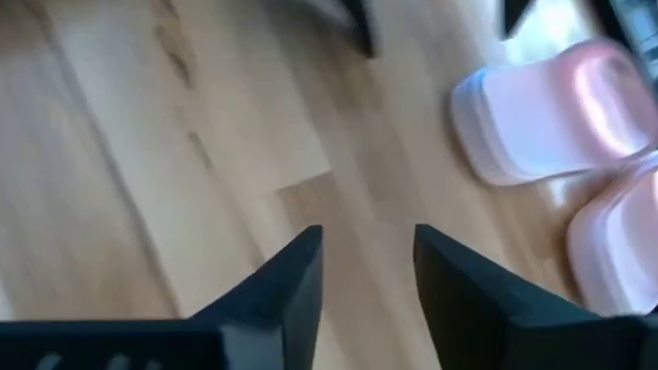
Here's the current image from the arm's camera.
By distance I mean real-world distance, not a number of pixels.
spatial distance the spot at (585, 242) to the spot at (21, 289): 325 mm.
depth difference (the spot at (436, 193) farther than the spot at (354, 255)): 38 mm.
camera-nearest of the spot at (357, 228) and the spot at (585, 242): The spot at (357, 228).
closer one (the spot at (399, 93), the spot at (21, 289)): The spot at (21, 289).
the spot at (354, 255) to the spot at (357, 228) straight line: 14 mm.
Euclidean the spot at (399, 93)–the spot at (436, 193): 65 mm.
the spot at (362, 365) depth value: 179 mm.
